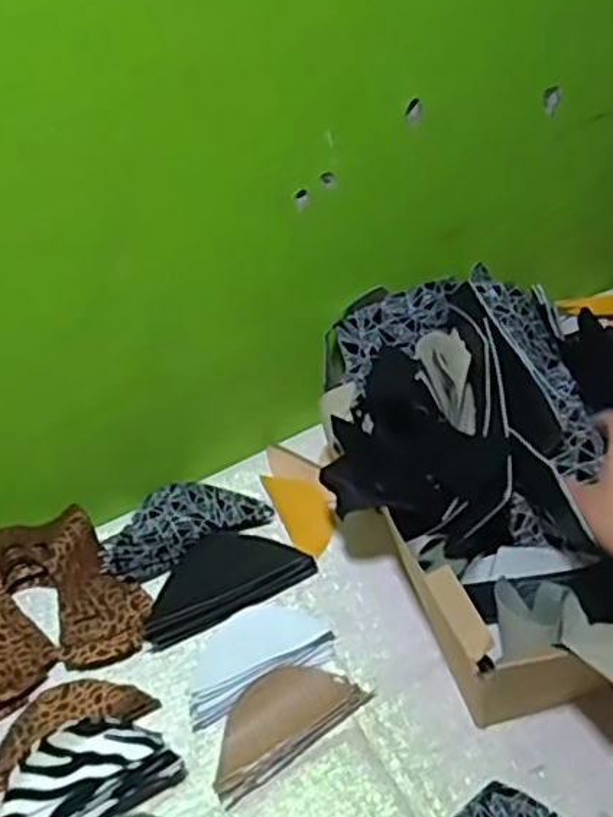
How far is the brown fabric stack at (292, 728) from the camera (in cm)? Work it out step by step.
Edge pixels: (216, 796), (358, 684)
Physical span ≈ 13.6 cm
Span in pixels = √((358 − 216)² + (796 − 684)²) = 181 px
Focal length ≈ 820 px
Distance = focal length × physical span / span in pixels = 820 × 13.6 / 181 = 61.6 cm
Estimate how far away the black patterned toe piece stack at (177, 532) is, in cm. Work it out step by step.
Edge pixels: (108, 572), (258, 499)
Physical span ≈ 15.1 cm
Span in pixels = √((258 − 108)² + (572 − 499)²) = 167 px
Distance = focal length × physical span / span in pixels = 820 × 15.1 / 167 = 74.1 cm
